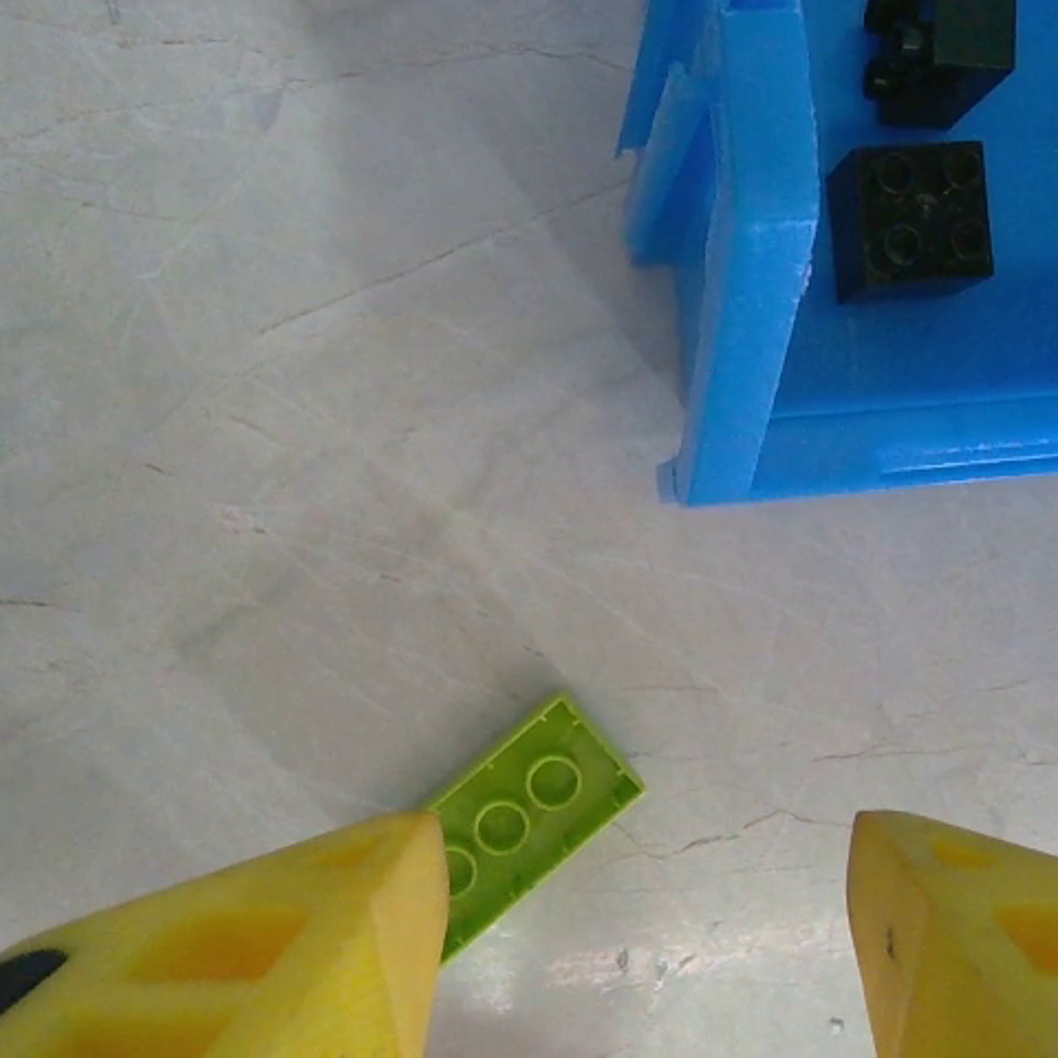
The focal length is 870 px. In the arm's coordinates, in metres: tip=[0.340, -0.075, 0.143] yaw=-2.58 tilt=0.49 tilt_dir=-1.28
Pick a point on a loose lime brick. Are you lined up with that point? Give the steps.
Loose lime brick: pixel (525, 814)
Where the gripper would land: (573, 682)
Offset right in the image ≈ -0.012 m
Offset up in the image ≈ -0.029 m
Image right, in the arm's axes = (cos(yaw), sin(yaw)) = (cos(-2.58), sin(-2.58)) = (-0.846, -0.533)
Image up, in the arm's axes = (-sin(yaw), cos(yaw)) = (0.533, -0.846)
Move = offset right × image right + offset up × image up = -0.012 × (-0.846, -0.533) + (-0.029) × (0.533, -0.846) = (-0.005, 0.031) m
Goal = tip + move = (0.340, -0.075) + (-0.005, 0.031) = (0.335, -0.044) m
Distance to move = √((-0.005)² + 0.031²) = 0.031 m
Lined up (within 0.02 m)? 0.031 ≥ 0.02, so no
